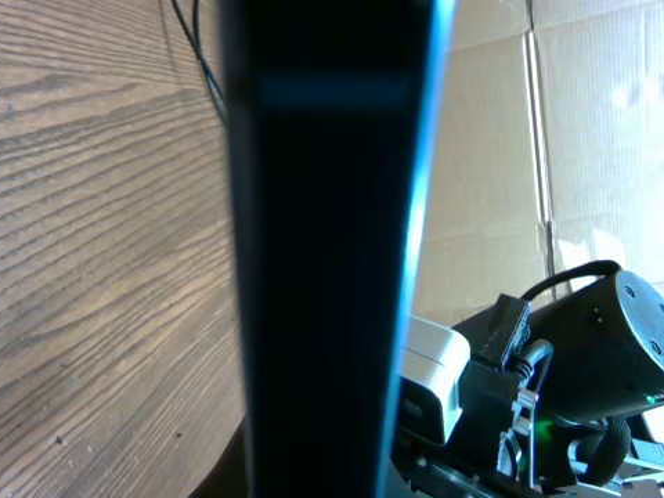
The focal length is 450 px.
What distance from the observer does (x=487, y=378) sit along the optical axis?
141 millimetres

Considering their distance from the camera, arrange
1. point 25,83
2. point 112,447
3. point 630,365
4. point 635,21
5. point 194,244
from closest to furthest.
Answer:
1. point 630,365
2. point 25,83
3. point 112,447
4. point 194,244
5. point 635,21

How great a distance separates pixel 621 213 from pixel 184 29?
93.2cm

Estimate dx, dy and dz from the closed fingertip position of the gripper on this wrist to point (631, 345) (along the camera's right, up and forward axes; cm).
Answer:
(12.5, -0.5, 8.9)

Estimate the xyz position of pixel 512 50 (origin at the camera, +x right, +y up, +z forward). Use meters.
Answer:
(0.352, 0.389, 0.891)

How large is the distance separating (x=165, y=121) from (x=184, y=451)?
0.242 m

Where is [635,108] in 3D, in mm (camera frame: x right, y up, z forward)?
(592, 274, 897)

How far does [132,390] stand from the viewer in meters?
0.257

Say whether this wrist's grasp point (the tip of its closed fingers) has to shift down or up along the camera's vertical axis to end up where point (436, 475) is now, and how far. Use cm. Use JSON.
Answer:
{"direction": "down", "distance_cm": 5.2}

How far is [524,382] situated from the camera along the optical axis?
0.148 m

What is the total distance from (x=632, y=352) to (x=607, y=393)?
23 millimetres

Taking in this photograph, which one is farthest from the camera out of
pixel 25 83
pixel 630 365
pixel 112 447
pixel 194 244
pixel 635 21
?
pixel 635 21

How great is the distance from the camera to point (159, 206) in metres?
0.315

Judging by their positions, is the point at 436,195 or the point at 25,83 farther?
the point at 436,195

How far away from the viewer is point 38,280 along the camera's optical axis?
0.666 ft

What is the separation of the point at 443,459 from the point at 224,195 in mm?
324

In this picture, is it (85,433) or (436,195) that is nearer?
(85,433)

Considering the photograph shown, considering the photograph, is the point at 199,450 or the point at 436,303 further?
the point at 436,303

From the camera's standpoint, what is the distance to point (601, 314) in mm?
195

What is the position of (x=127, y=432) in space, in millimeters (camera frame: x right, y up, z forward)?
(-116, -104, 247)

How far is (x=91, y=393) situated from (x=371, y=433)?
22.3 cm

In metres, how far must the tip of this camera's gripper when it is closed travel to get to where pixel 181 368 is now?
0.244

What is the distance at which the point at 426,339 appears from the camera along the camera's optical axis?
148mm

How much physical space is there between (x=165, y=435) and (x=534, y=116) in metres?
0.907

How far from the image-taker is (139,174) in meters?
0.296

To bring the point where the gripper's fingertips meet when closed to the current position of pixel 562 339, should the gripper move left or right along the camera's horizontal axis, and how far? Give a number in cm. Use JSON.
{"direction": "right", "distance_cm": 10.8}

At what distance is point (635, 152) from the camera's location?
3.017 feet
